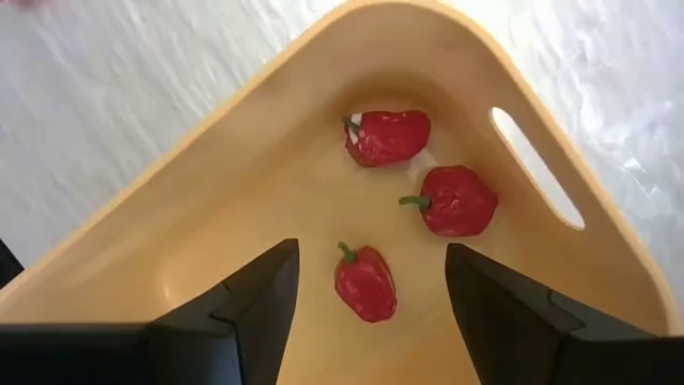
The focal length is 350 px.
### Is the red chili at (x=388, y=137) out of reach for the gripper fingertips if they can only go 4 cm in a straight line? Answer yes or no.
yes

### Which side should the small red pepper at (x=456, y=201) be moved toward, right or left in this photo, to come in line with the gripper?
left

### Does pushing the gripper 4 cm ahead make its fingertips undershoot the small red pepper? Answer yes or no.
yes

